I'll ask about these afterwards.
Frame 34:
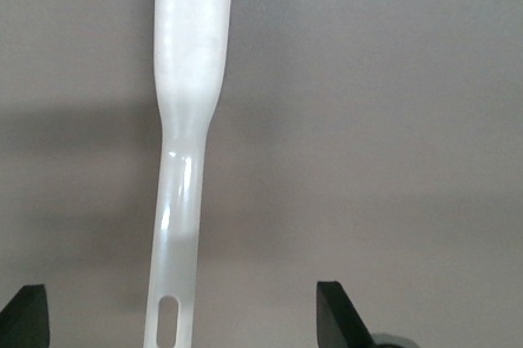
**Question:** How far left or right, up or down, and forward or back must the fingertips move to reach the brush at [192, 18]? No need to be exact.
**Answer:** 0.00 m to the right, then 0.10 m up, then 0.07 m forward

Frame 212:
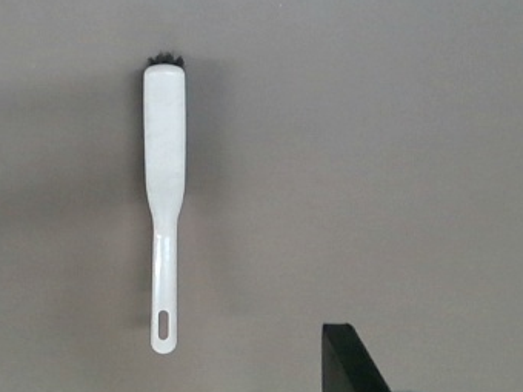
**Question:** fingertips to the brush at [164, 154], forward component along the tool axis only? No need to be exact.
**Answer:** approximately 0.41 m

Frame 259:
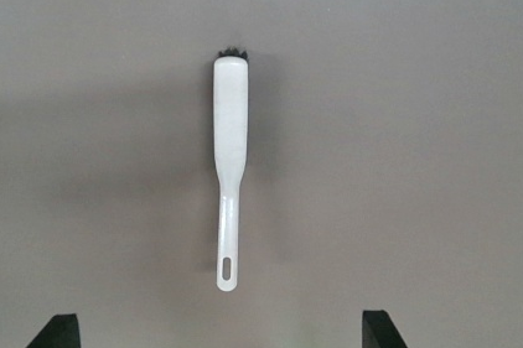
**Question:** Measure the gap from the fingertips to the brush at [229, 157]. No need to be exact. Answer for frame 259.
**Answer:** approximately 0.41 m

